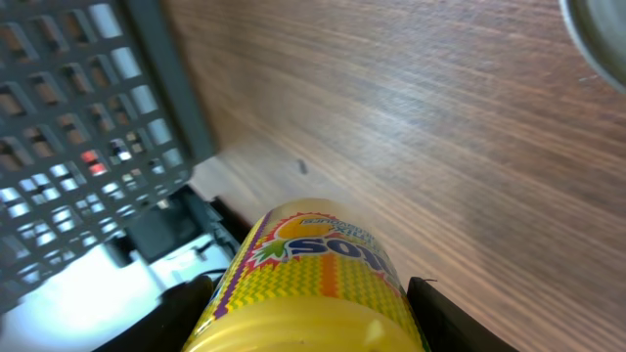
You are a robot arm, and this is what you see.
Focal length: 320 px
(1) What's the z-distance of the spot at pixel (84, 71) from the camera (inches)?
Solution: roughly 10.7 in
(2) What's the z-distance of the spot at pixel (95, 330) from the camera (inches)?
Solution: roughly 121.5 in
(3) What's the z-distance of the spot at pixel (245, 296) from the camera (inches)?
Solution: roughly 2.7 in
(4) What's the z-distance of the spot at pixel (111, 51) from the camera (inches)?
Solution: roughly 11.1 in
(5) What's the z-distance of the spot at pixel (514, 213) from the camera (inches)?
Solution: roughly 5.3 in
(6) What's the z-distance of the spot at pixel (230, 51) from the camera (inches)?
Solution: roughly 9.7 in
